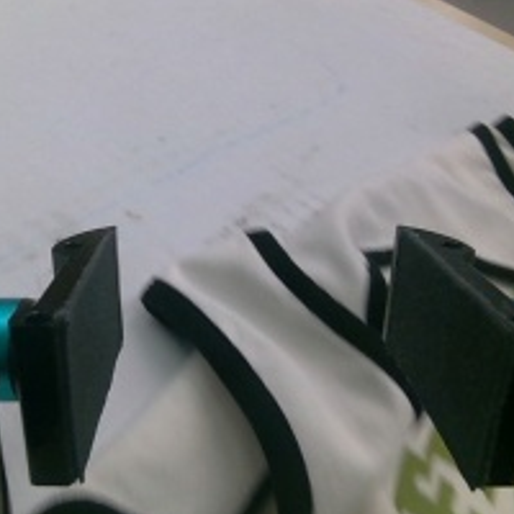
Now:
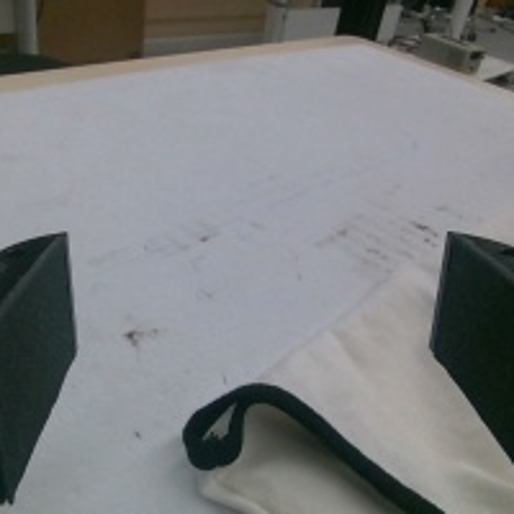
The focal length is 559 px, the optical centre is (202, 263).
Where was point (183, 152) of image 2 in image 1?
[51, 103]
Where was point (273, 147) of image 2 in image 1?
[170, 93]
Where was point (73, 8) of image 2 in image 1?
out of view
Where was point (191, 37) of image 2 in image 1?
out of view
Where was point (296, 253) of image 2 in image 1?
[179, 259]
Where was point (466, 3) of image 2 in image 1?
out of view
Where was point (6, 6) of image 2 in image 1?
out of view
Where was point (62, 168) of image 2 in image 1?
out of view
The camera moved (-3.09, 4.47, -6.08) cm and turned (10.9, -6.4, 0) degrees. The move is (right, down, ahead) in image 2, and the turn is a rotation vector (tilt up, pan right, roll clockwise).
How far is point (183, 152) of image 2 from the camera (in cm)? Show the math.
Match in image 1: (51, 103)
Lens distortion: small
With the camera's turn undone = (51, 103) rotated by (-10.9, 6.4, 0) degrees = (120, 216)
Disparity in y = 216 - 152 = 64 px
Pixels from centre = 216 - 263 = -47 px
Depth = (focal length · move down - pixels from centre · move ahead) / disparity = (559 · 4.47 - (-47) · (-6.08)) / 64 = (2498.73 - 285.76) / 64 = 2212.97 / 64 = 34.6 cm
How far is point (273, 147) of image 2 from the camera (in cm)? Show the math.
Match in image 1: (170, 93)
Lens distortion: small
With the camera's turn undone = (170, 93) rotated by (-10.9, 6.4, 0) degrees = (233, 204)
Disparity in y = 204 - 147 = 57 px
Pixels from centre = 204 - 263 = -59 px
Depth = (focal length · move down - pixels from centre · move ahead) / disparity = (559 · 4.47 - (-59) · (-6.08)) / 57 = (2498.73 - 358.72) / 57 = 2140.01 / 57 = 37.5 cm
